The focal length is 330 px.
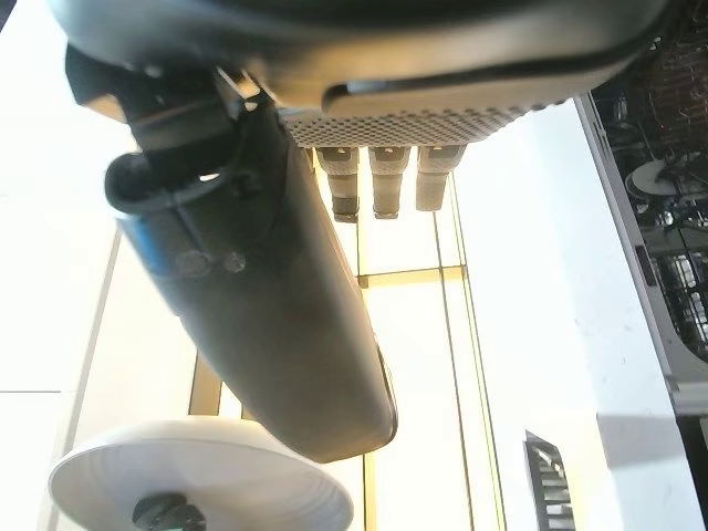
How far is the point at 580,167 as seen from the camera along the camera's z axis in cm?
27.1

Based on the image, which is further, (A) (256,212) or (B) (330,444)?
(B) (330,444)

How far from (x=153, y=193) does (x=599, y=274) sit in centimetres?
27.4

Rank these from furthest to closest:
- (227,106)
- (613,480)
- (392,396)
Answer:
(613,480)
(392,396)
(227,106)

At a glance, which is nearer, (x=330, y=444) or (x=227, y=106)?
(x=227, y=106)

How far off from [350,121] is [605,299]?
24.1 cm

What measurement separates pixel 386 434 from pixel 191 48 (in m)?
0.105

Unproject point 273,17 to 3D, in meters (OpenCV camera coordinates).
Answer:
(-0.009, -0.029, 0.038)

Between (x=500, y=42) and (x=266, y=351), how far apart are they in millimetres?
66

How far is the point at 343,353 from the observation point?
0.079m

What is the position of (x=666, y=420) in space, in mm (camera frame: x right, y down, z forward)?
(182, 86, 193)

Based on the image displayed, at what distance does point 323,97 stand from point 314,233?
2.3cm

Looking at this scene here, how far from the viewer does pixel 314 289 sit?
6.8cm

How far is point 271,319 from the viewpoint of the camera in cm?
6.8

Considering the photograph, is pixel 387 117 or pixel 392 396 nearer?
pixel 387 117

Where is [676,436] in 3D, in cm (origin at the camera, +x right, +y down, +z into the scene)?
(18.5, 9.3, 19.0)

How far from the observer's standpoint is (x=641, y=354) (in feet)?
0.690

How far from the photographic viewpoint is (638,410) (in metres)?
0.200

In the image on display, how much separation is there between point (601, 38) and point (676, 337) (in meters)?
0.268

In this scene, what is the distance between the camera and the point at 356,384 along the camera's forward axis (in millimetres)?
87

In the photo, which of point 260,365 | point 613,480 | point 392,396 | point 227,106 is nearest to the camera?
point 227,106

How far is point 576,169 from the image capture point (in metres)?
0.271

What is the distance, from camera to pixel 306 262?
65mm
